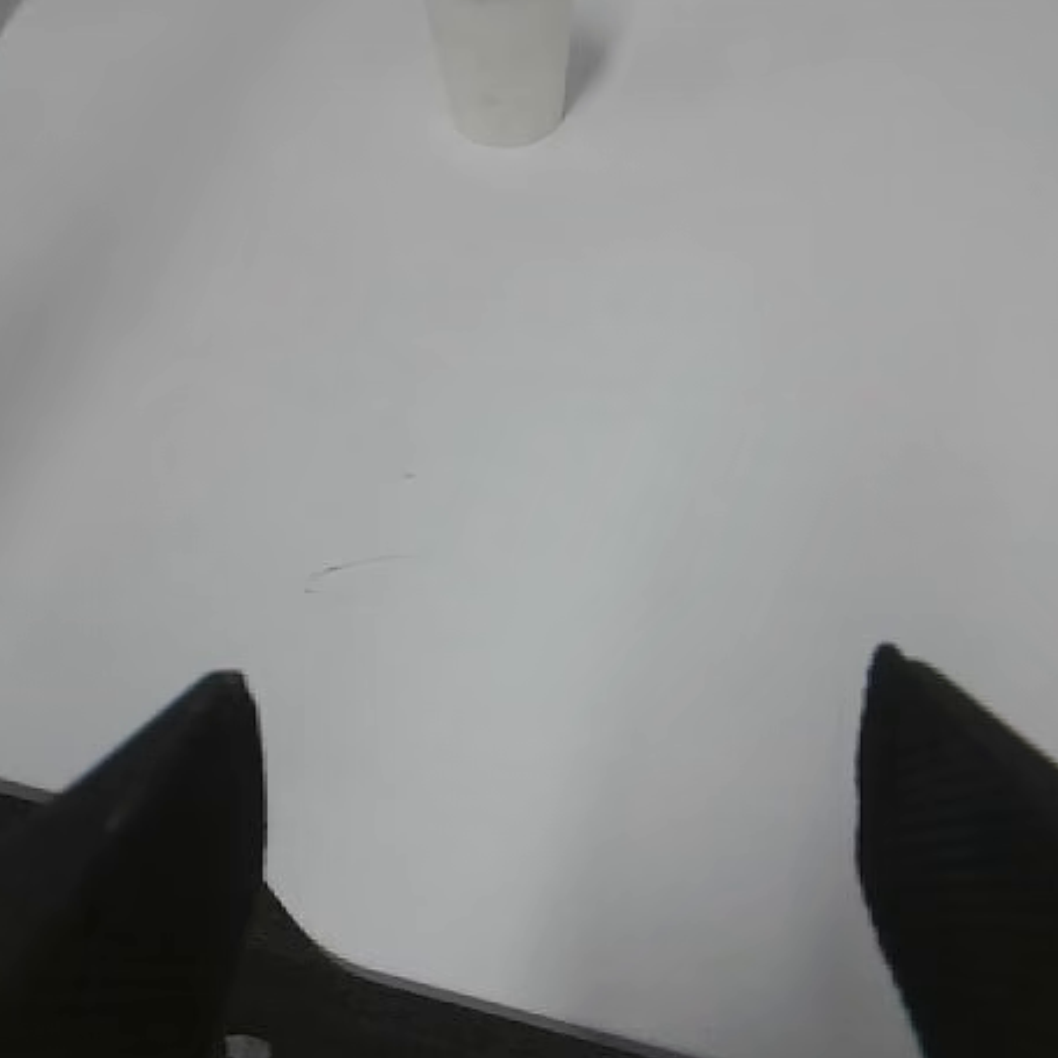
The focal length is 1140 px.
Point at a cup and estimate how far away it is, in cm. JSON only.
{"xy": [501, 33], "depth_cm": 47.4}
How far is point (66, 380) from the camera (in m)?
0.44
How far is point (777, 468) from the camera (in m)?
0.41
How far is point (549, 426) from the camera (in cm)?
42.7
